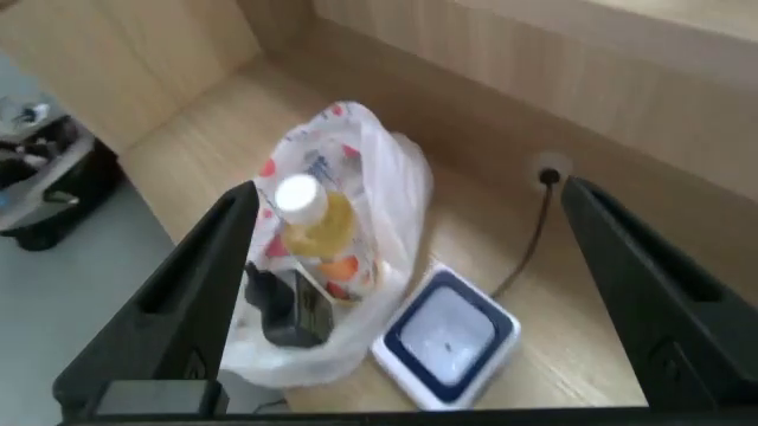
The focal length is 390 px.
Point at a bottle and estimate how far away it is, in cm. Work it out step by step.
Location: (322, 237)
Edges: (292, 254), (358, 222)
Size in pixels = sqrt((358 - 292)^2 + (254 - 222)^2) = 73 px
Actual size ≈ 6.4 cm
Depth = focal length * actual size / size in pixels = 390 * 6.4 / 73 = 34.2 cm
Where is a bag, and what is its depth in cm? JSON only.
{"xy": [391, 185], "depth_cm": 42.1}
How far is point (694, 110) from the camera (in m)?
0.381
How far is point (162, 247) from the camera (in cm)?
146.3
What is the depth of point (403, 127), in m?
0.574
